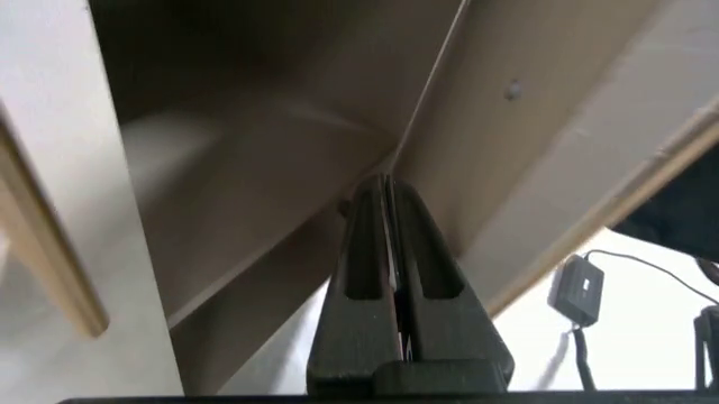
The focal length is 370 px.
<question>Is pixel (175,28) at less than 18 in from the camera?</question>
<answer>No.</answer>
<question>Tell me which of pixel (187,265) and pixel (92,67) is more distant from the lens. Answer in a sentence.</question>
<answer>As for pixel (187,265) and pixel (92,67), the farther away is pixel (187,265).</answer>
<question>Under 10 in from the camera, pixel (198,35)?</question>
<answer>No.</answer>
<question>Is it the case that pixel (153,155) is closer to the camera than pixel (644,378)?</question>
<answer>Yes.</answer>
<question>What's the spatial distance between pixel (175,28) and pixel (644,378)? Answer in a sentence.</question>
<answer>Going straight from pixel (175,28) to pixel (644,378) covers 48.0 in.</answer>
<question>Depth to pixel (376,141), please. Answer in a sentence.</question>
<answer>Pixel (376,141) appears at a camera distance of 19.5 in.</answer>
<question>I need the actual distance from pixel (153,155) to pixel (187,265), not the on-screen one. Answer in a sentence.</question>
<answer>Between pixel (153,155) and pixel (187,265), the distance is 6.0 in.</answer>
